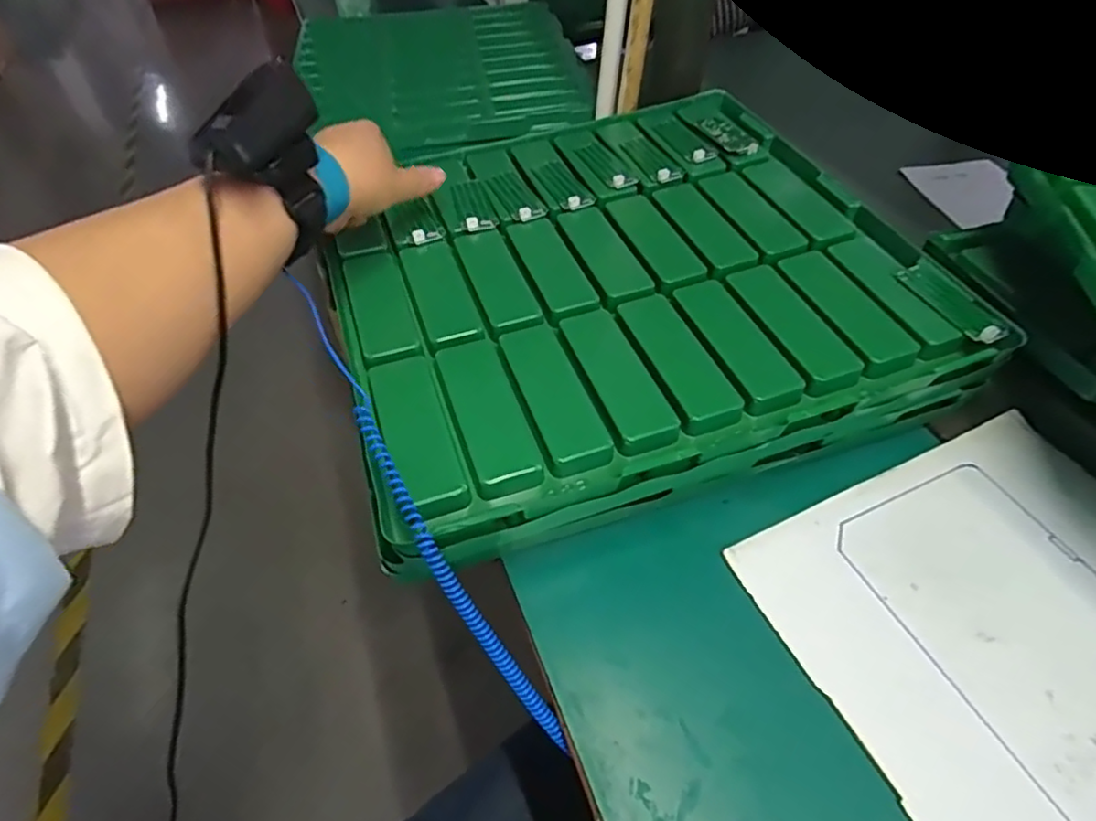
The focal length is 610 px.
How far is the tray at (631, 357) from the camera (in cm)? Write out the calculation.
Edge pixels: (414, 503), (1006, 317)
Real size ≈ 45.8 cm
Size in pixels = sqrt((1006 - 414)^2 + (503 - 317)^2) = 621 px
Depth = focal length * real size / size in pixels = 610 * 45.8 / 621 = 45.0 cm
